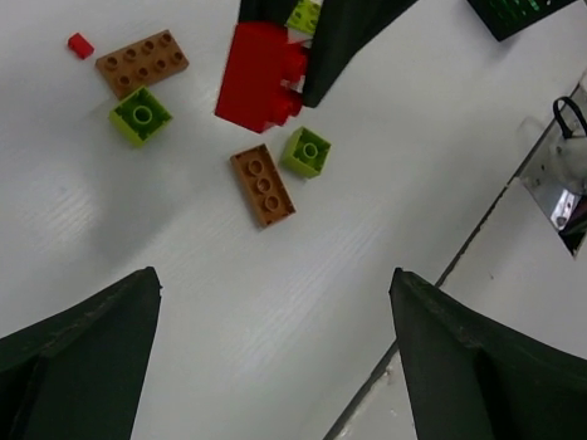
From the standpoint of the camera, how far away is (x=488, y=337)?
0.296ft

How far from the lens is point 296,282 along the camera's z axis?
0.417m

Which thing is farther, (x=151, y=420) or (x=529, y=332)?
(x=529, y=332)

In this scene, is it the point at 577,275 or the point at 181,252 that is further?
the point at 577,275

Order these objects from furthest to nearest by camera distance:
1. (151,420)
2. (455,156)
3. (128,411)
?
(455,156) > (151,420) > (128,411)

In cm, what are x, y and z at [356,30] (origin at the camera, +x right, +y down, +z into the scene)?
(2.3, -6.8, 17.6)

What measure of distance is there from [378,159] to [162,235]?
0.222 metres

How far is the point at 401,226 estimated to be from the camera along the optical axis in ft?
1.571

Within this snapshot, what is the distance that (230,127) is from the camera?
409mm

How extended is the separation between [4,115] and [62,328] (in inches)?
11.52

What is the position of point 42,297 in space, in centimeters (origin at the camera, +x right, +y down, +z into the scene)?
(-16.8, 5.2, 32.7)

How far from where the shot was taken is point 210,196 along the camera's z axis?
1.288 ft

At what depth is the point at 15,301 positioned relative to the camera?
12.57 inches

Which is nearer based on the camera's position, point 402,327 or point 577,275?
point 402,327

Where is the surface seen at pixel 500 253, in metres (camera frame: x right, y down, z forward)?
(0.226, 0.036, 0.533)

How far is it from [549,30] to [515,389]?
2.337ft

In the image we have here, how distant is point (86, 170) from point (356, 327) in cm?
25.8

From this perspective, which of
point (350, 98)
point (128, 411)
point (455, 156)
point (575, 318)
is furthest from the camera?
point (575, 318)

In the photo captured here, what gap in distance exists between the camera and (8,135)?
13.03 inches

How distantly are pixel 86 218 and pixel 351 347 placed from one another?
24.4 centimetres

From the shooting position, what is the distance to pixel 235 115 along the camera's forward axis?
0.168 m

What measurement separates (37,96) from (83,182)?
68 mm

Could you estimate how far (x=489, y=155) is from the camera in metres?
0.555
